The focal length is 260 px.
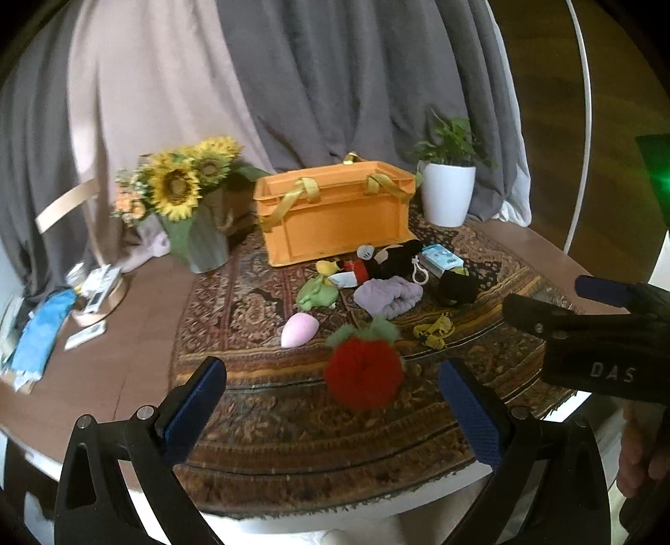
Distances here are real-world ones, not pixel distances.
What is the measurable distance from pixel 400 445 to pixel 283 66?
0.674 m

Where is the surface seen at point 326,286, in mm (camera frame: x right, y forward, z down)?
(-8, 374, 3)

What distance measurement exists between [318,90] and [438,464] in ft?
2.248

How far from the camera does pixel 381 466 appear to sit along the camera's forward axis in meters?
0.193

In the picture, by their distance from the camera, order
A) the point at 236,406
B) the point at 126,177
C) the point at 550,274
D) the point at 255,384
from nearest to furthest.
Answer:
the point at 236,406 → the point at 255,384 → the point at 126,177 → the point at 550,274

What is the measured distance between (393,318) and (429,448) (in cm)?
18.6

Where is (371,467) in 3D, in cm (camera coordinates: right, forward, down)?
(3.7, 19.4, 17.0)

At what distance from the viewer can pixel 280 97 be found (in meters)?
0.455

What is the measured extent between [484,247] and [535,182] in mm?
287

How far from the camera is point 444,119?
0.494 m

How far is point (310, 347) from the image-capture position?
322 millimetres

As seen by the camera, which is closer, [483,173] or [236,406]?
[236,406]

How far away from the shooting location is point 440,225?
576 millimetres

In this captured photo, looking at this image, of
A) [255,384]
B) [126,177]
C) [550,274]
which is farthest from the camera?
[550,274]

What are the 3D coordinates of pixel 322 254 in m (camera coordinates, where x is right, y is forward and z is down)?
(-0.018, 0.480, -0.057)

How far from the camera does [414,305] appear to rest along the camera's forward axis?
353 mm

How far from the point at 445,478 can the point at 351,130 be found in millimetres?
679

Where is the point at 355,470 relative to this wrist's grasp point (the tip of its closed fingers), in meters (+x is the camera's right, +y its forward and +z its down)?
(0.022, 0.063, 0.137)

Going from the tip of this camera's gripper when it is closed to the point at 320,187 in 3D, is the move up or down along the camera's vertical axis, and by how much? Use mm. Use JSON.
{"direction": "up", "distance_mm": 194}

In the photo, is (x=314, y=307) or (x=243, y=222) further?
(x=243, y=222)

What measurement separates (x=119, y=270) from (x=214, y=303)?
0.334m

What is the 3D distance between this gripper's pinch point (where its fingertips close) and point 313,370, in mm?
178

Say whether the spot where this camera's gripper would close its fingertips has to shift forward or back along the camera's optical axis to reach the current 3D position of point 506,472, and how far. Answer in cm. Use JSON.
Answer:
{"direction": "back", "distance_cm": 8.9}

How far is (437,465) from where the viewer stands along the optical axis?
0.603ft

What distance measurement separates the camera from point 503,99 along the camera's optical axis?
39.4 centimetres

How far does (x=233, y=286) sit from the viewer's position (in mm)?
450

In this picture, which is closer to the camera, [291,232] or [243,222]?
[291,232]
